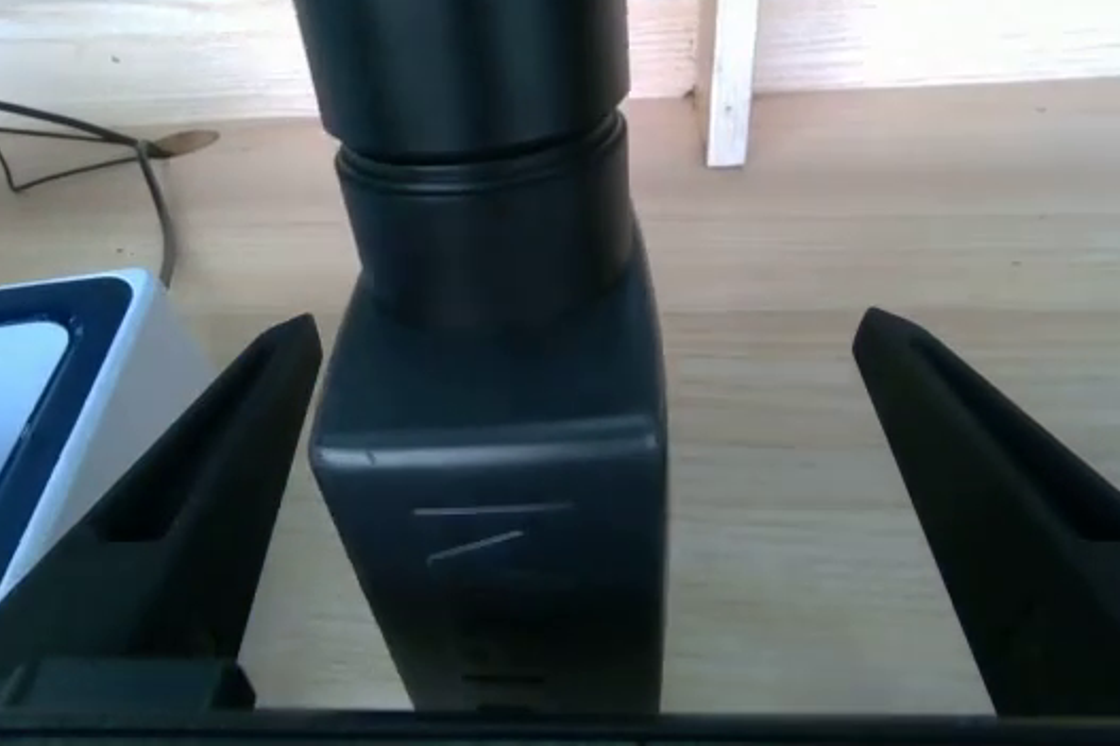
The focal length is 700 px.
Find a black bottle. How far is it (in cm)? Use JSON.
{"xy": [491, 407], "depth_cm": 6.6}
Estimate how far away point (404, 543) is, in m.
0.071
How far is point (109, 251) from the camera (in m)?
0.339
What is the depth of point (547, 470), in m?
0.064
